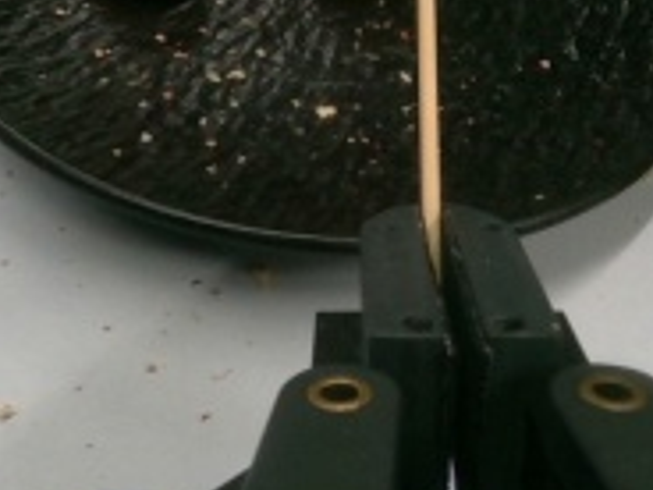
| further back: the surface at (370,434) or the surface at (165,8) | The surface at (165,8) |
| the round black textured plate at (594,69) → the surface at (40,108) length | 14.0 cm |
